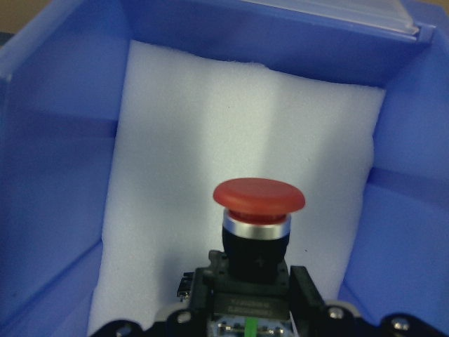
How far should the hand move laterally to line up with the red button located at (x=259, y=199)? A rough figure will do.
Roughly 4 mm to the right.
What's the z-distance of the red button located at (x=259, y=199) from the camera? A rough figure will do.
It's 148 mm away.
